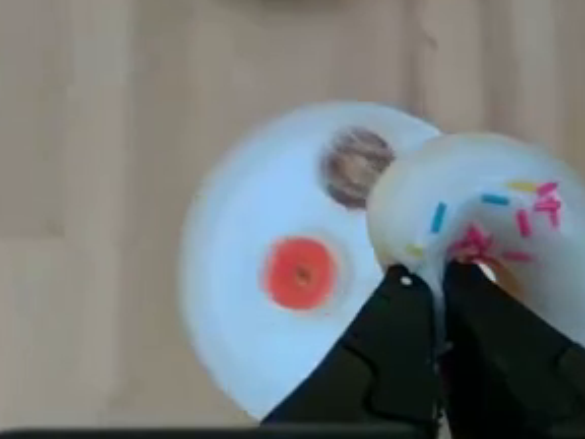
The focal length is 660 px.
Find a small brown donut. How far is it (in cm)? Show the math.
Location: (360, 155)
Opposite edges: (334, 198), (374, 132)
Size in the image = √((374 - 334)² + (198 - 132)²) = 77 px
Physical size ≈ 4.6 cm
Depth = focal length × physical size / size in the image = 660 × 4.6 / 77 = 39.4 cm
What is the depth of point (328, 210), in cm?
39.9
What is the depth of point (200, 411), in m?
0.402
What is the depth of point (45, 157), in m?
0.439
